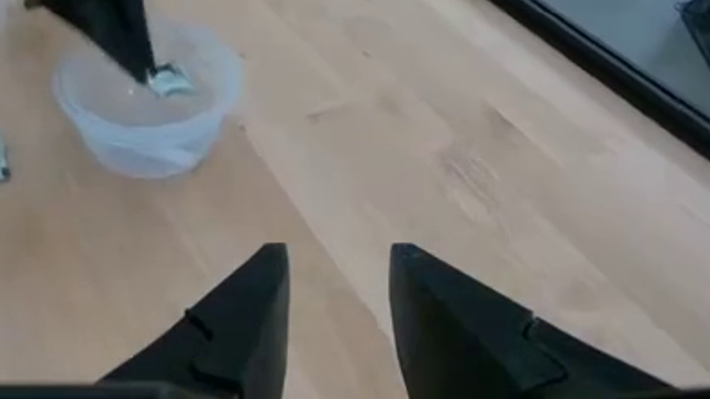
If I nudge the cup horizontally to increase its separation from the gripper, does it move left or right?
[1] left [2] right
1
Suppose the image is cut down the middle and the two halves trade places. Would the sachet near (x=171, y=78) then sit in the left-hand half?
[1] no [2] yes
1
